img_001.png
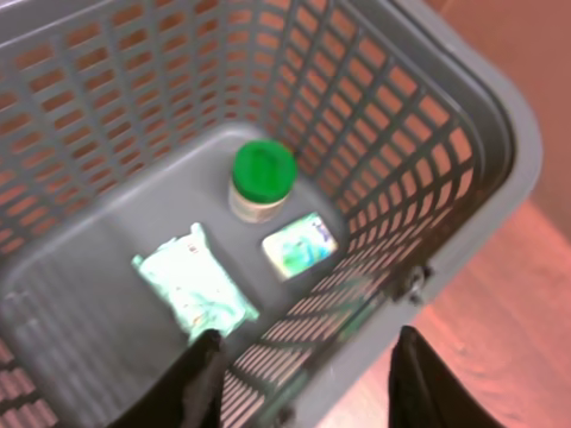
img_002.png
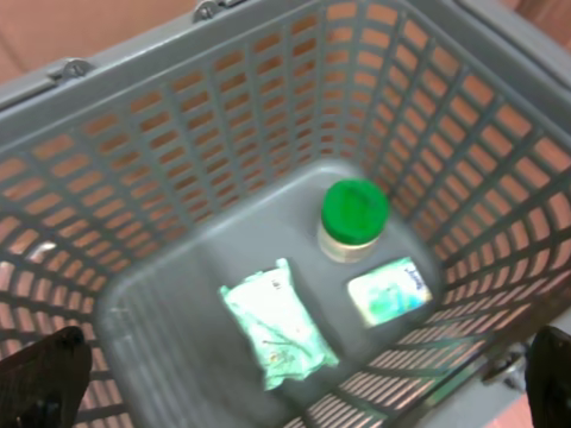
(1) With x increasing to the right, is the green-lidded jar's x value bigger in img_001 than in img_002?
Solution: No
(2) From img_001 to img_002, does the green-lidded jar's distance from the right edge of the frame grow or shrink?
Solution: Shrink
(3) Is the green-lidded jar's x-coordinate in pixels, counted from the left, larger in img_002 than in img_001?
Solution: Yes
